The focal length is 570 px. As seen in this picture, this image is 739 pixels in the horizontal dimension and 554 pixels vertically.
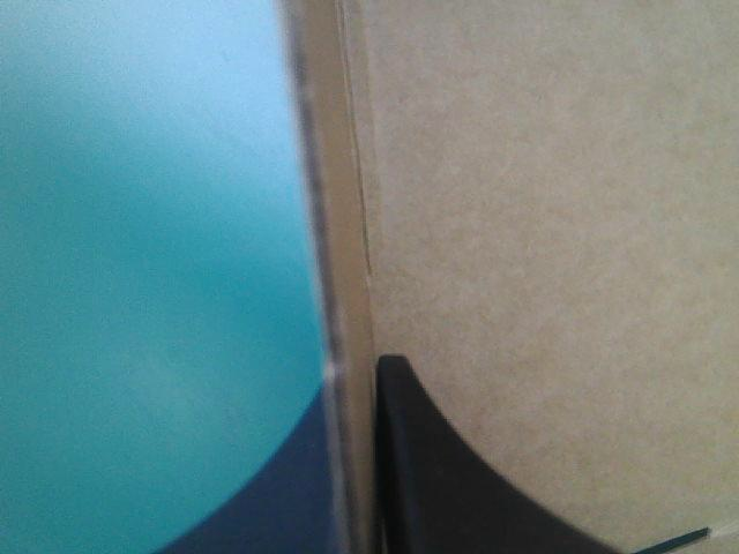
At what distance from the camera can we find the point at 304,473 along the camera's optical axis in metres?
0.075

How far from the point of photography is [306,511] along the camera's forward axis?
2.59 inches

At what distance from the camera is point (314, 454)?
80 mm

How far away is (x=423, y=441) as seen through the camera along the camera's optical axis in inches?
3.27

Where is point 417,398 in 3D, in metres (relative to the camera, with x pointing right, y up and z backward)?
(0.009, -0.025, -0.097)

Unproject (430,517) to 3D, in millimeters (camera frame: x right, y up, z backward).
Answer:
(7, -30, -64)

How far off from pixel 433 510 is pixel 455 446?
0.057ft

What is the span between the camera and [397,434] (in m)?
0.086

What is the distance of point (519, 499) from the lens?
6.9cm

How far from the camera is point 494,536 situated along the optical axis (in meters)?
0.060

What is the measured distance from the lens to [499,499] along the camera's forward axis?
0.069m

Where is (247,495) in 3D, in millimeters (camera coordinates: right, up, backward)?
(-14, -30, -70)

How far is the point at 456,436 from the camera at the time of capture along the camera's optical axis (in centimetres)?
8.6
